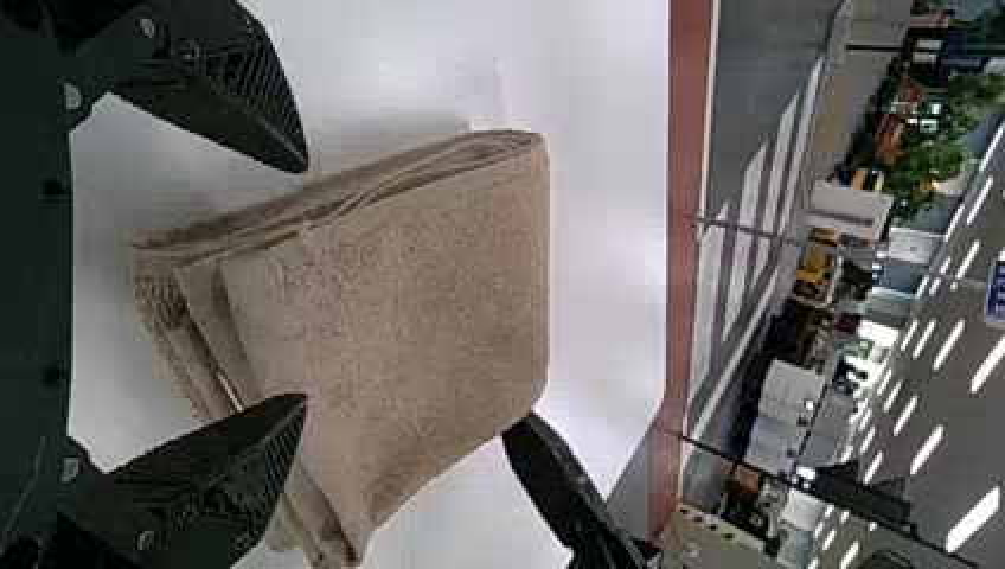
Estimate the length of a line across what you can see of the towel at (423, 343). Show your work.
Real span ≈ 18.5 cm
Opposite edges: (202, 417), (546, 303)
Span in the image = √((546 − 202)² + (417 − 303)²) = 362 px
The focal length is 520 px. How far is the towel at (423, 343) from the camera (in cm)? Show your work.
Depth = focal length × real span ÷ span in the image = 520 × 18.5 ÷ 362 = 26.6 cm
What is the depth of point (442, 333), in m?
0.260
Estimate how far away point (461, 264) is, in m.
0.257
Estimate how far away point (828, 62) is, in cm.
533.6
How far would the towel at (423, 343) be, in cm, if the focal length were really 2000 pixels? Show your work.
Depth = focal length × real span ÷ span in the image = 2000 × 18.5 ÷ 362 = 102.2 cm
